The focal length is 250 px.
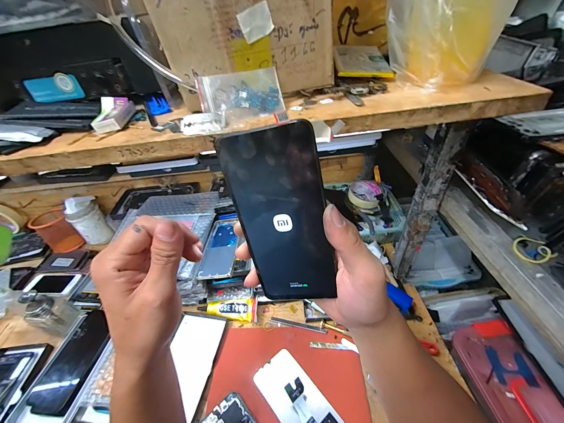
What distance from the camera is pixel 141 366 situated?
20.2 cm

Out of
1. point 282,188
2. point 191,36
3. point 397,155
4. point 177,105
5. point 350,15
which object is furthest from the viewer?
point 397,155

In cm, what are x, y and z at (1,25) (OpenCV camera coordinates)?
(-27.5, -18.2, 24.2)

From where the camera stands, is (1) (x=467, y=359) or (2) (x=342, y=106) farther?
(1) (x=467, y=359)

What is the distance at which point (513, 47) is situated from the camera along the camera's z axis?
0.40 meters

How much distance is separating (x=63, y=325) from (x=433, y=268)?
863 mm

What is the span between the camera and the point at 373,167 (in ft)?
2.19

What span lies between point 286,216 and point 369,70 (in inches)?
8.37

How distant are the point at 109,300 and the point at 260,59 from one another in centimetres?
25.4

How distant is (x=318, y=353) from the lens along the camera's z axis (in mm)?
436

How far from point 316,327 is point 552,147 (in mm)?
434

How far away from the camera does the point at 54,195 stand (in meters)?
0.69

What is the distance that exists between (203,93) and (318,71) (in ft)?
0.40

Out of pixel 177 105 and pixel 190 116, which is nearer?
pixel 190 116

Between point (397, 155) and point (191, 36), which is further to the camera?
point (397, 155)

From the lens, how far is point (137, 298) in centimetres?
18.8

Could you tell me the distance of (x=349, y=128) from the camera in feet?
0.79

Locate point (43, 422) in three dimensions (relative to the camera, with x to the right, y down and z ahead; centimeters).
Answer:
(-36.4, 32.1, 37.7)

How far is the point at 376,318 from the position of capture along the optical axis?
0.20 metres

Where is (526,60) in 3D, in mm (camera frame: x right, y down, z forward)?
(398, -246, 402)

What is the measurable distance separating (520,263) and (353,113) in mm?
263

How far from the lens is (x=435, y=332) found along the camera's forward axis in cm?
44.5

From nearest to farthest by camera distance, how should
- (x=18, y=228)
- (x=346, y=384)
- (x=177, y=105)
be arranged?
(x=177, y=105)
(x=346, y=384)
(x=18, y=228)
